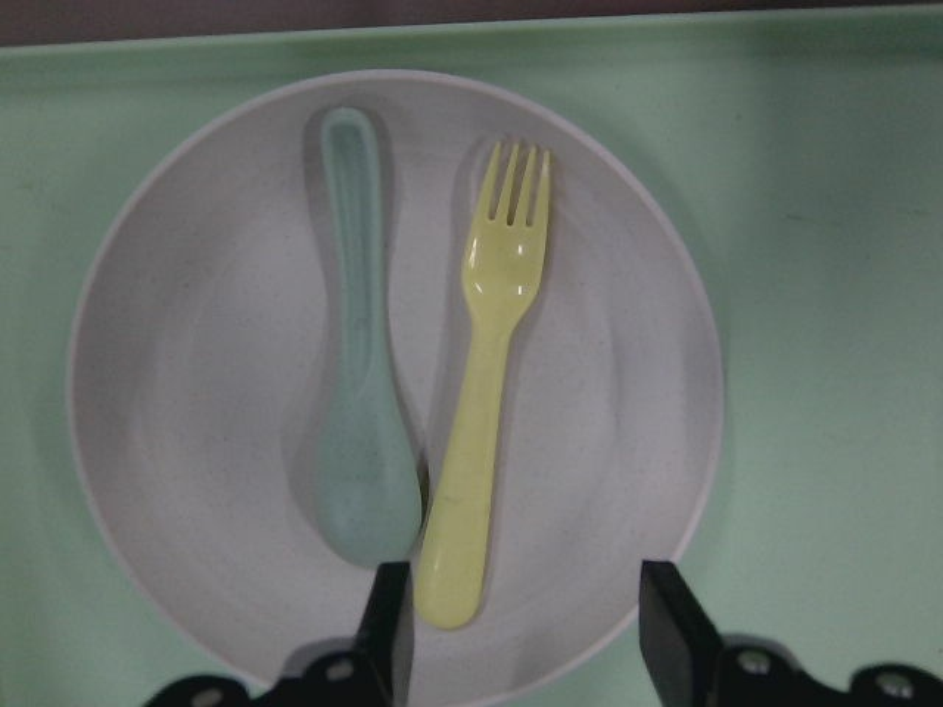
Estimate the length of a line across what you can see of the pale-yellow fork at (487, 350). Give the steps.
True size ≈ 15.8 cm
Opposite edges: (436, 626), (525, 149)
Size in the image = √((525 − 436)² + (626 − 149)²) = 485 px
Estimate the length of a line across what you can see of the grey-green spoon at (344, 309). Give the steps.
True size ≈ 14.5 cm
Opposite edges: (322, 119), (375, 567)
Size in the image = √((375 − 322)² + (567 − 119)²) = 451 px
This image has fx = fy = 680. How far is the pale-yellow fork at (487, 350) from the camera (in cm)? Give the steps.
Distance = focal length × true size / size in the image = 680 × 15.8 / 485 = 22.2 cm
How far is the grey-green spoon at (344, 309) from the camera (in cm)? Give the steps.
Distance = focal length × true size / size in the image = 680 × 14.5 / 451 = 21.9 cm
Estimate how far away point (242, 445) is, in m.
0.227
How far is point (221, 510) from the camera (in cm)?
22.9
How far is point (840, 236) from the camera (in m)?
0.225
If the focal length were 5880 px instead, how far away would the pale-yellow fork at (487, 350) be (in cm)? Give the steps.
Distance = focal length × true size / size in the image = 5880 × 15.8 / 485 = 191.6 cm
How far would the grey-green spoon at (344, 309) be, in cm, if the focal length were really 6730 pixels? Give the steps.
Distance = focal length × true size / size in the image = 6730 × 14.5 / 451 = 216.4 cm
